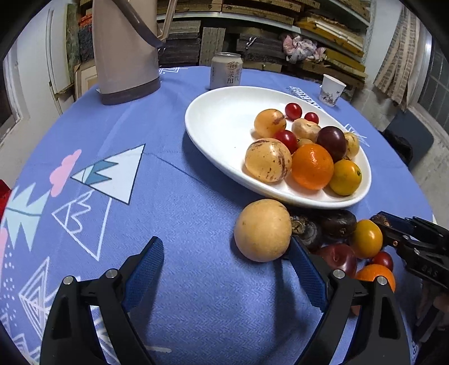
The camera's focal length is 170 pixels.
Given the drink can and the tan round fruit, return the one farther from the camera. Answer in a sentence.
The farther one is the drink can.
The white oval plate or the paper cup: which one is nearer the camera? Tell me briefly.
Closer: the white oval plate
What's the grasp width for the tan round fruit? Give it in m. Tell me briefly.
0.040 m wide.
